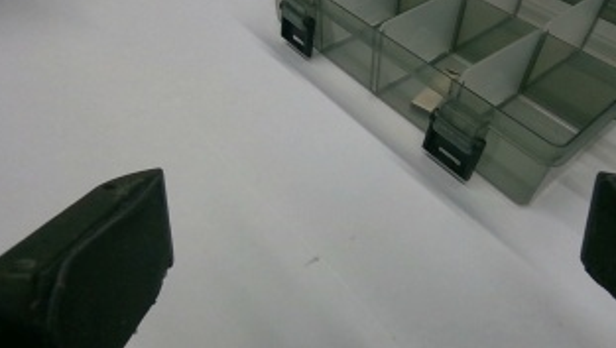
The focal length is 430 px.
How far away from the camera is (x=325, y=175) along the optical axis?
19.8 centimetres

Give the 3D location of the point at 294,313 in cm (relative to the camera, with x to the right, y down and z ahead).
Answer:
(-0.5, 5.1, 15.9)

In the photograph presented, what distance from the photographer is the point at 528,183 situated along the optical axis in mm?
170

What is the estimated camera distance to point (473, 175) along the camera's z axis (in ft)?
0.631

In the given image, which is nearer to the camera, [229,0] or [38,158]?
[38,158]

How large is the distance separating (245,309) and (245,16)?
7.83 inches

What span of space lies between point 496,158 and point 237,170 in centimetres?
11.6

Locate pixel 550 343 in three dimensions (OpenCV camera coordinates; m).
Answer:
(0.085, 0.060, 0.146)

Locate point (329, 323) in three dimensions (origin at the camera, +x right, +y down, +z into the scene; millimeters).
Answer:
(8, 54, 156)

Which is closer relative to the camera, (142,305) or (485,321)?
(142,305)

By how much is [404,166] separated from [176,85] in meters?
0.134

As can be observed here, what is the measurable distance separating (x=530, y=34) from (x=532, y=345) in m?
0.134

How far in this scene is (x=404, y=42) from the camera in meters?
0.214

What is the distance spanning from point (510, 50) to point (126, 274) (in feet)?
0.586

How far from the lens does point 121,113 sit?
0.230m

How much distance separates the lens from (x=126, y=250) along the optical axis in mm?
74

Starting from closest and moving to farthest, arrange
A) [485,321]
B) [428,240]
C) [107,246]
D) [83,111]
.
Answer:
[107,246] < [485,321] < [428,240] < [83,111]

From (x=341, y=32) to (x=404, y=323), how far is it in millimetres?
145

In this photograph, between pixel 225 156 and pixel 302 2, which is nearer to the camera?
pixel 225 156

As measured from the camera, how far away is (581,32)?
22.7 centimetres

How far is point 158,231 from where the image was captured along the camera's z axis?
3.35 inches

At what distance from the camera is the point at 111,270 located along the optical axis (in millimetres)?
70

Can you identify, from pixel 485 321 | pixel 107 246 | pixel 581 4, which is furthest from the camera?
pixel 581 4
